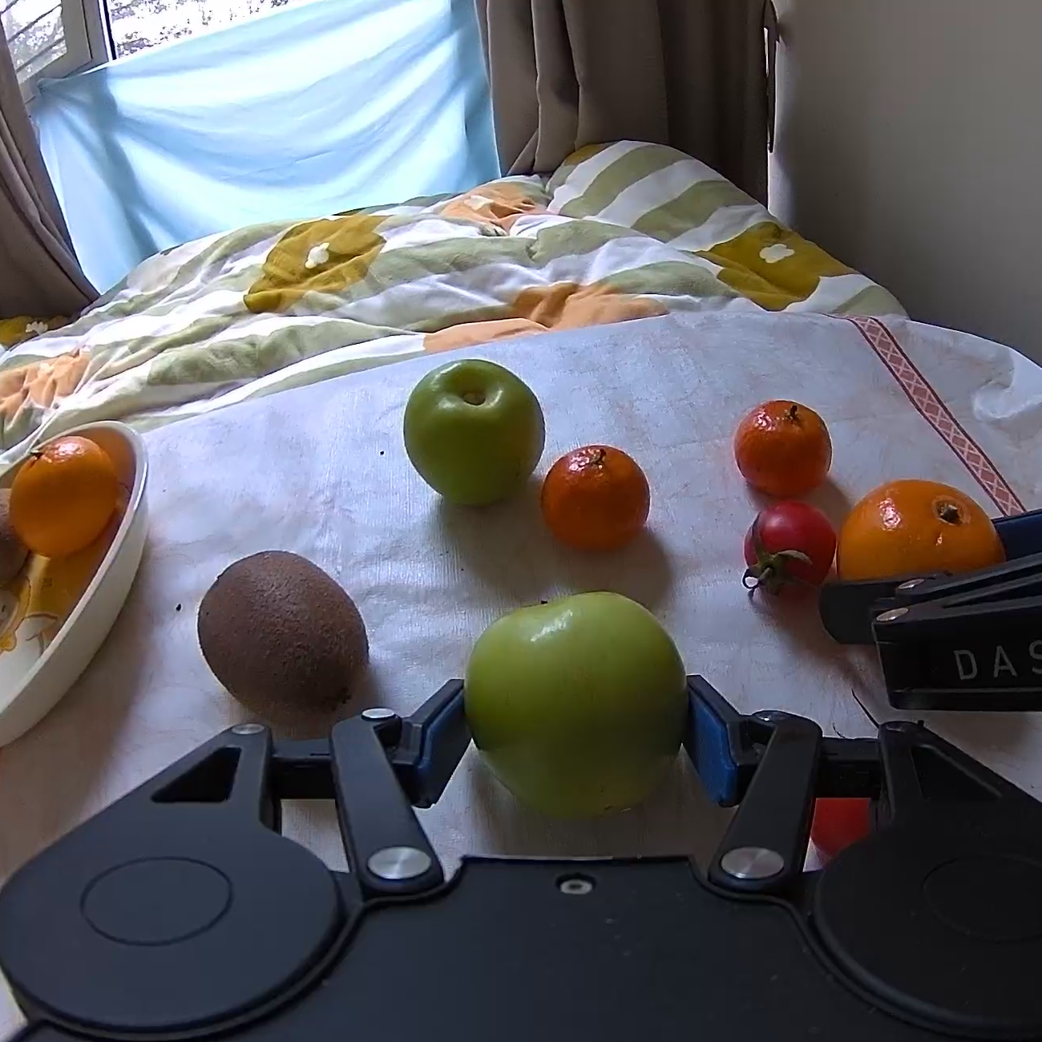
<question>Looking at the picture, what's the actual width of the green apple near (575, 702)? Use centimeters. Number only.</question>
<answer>4.9</answer>
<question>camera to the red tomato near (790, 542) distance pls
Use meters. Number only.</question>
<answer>0.182</answer>
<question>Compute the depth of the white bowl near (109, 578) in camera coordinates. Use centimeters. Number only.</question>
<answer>17.8</answer>
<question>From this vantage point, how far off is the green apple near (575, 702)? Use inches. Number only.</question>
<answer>4.6</answer>
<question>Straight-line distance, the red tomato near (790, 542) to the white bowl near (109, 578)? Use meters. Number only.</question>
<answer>0.248</answer>
